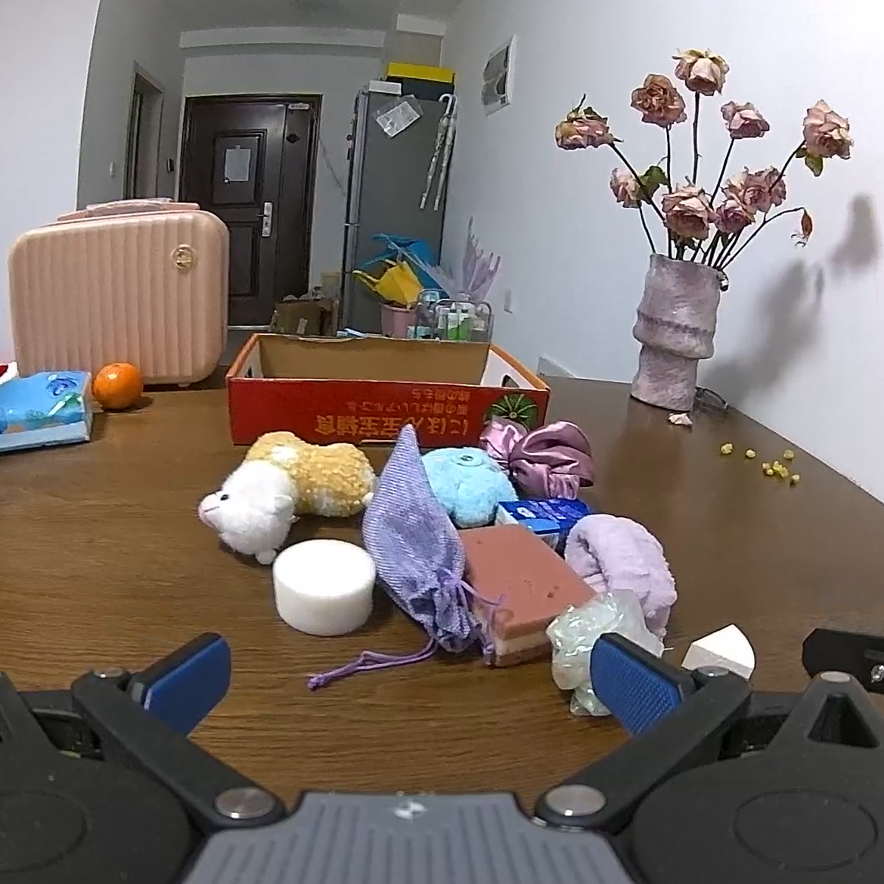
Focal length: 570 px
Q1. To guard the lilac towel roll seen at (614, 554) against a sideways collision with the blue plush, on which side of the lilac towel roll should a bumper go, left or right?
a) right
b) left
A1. b

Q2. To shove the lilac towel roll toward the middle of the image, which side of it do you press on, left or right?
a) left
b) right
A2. b

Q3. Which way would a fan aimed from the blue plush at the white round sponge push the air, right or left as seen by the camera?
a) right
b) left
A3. b

